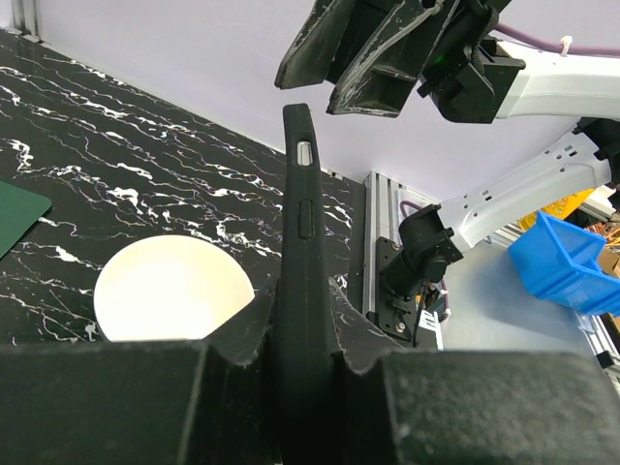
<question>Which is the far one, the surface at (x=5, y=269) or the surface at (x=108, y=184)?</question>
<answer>The surface at (x=108, y=184).</answer>
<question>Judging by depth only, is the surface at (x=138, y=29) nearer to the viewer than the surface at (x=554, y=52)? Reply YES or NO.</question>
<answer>NO.</answer>
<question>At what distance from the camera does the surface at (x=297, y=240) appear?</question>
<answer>9.9 centimeters.</answer>
